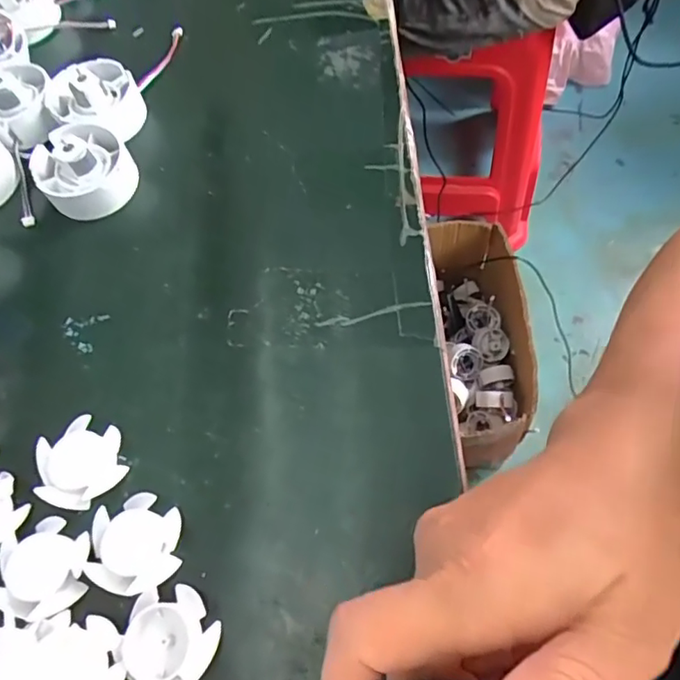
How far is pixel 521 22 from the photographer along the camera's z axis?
0.718 meters

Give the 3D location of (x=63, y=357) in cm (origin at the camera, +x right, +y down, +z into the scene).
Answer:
(-14.8, 0.9, 29.5)

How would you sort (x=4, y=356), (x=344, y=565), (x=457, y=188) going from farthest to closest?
1. (x=457, y=188)
2. (x=4, y=356)
3. (x=344, y=565)

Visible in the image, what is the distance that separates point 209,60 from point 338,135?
12.1 centimetres

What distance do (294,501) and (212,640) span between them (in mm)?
64

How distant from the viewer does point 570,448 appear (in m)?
0.191

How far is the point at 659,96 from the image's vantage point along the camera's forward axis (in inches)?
46.64

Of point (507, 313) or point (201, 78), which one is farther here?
point (507, 313)

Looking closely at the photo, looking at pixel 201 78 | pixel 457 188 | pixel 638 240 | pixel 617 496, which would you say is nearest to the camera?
pixel 617 496

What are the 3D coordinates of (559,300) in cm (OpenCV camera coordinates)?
(42.6, -7.6, 107.0)

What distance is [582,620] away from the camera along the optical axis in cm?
14.3

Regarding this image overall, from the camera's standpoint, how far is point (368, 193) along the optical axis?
1.036 ft

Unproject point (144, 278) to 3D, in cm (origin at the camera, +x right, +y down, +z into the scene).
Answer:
(-11.0, -3.5, 31.2)

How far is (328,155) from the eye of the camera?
33.0cm

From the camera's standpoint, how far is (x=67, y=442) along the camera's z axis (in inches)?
10.32

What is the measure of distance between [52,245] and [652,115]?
4.235 feet

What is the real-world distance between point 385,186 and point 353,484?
0.169 metres

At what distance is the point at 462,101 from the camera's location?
1312 mm

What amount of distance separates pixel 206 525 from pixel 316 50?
0.306 m

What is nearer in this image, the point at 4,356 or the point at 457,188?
the point at 4,356

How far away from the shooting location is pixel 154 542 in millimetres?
244

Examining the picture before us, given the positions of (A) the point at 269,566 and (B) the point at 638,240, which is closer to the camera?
(A) the point at 269,566

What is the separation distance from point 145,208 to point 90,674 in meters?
0.243
